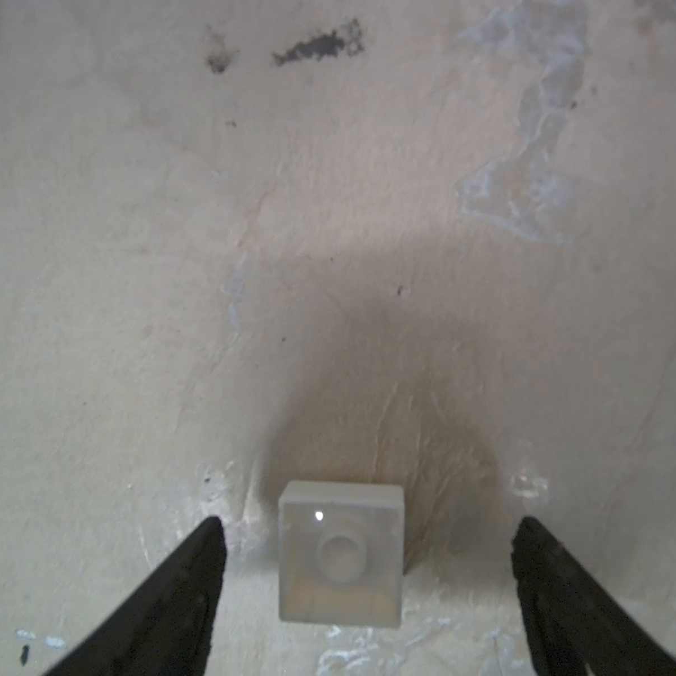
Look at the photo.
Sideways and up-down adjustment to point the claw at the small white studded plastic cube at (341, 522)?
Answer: Shift 0.6 centimeters left and 0.6 centimeters up.
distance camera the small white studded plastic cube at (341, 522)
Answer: I'd say 9.4 centimeters.
